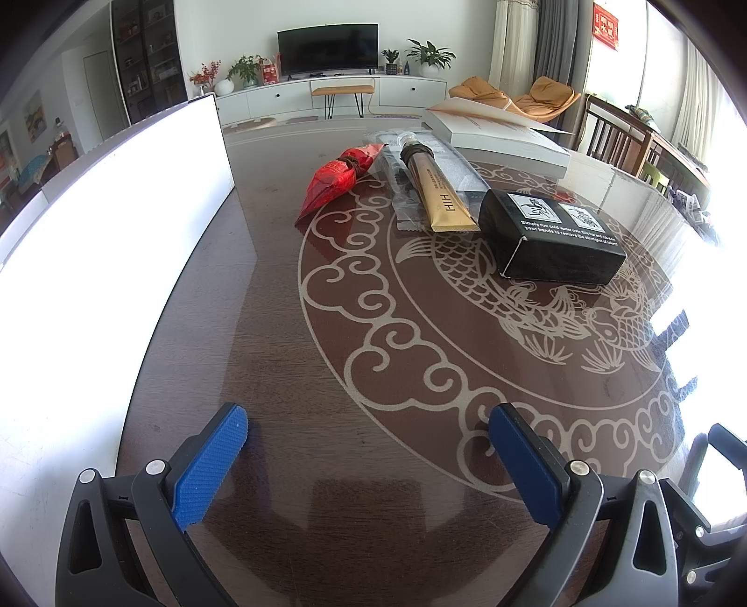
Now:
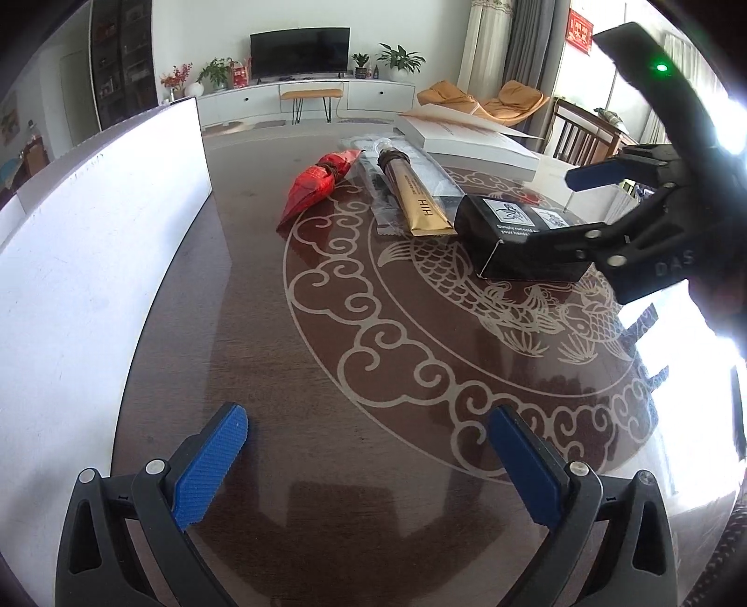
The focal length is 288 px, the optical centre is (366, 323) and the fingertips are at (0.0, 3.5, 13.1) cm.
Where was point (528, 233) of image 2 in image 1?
[554, 230]
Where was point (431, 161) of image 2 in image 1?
[457, 156]
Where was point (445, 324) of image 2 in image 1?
[462, 325]
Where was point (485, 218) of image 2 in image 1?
[509, 214]
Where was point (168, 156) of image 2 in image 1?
[185, 153]
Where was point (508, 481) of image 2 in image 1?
[515, 493]
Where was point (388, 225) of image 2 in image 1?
[408, 220]
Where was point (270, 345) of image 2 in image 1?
[279, 341]
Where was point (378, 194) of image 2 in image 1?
[400, 189]
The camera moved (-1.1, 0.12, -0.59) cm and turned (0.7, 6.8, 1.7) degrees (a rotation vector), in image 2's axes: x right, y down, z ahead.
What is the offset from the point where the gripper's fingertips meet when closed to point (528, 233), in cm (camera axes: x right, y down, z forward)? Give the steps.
In image 1: (554, 230)
Lens distortion: too large to triangulate
Depth by eye ≈ 16.1 cm
Right of the camera ≈ 10.6 cm
Down from the camera ≈ -5.9 cm
Offset = (right, down, depth) - fingertips = (10.6, -5.9, 16.1) - (0.0, 3.5, 13.1) = (10.6, -9.4, 3.0) cm
Between the fingers? no
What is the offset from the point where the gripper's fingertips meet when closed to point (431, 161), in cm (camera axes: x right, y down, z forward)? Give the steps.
In image 1: (457, 156)
Lens distortion: too large to triangulate
Depth by eye ≈ 27.1 cm
Right of the camera ≈ 7.0 cm
Down from the camera ≈ -17.6 cm
Offset = (right, down, depth) - fingertips = (7.0, -17.6, 27.1) - (0.0, 3.5, 13.1) = (7.0, -21.1, 14.0) cm
Between the fingers? no
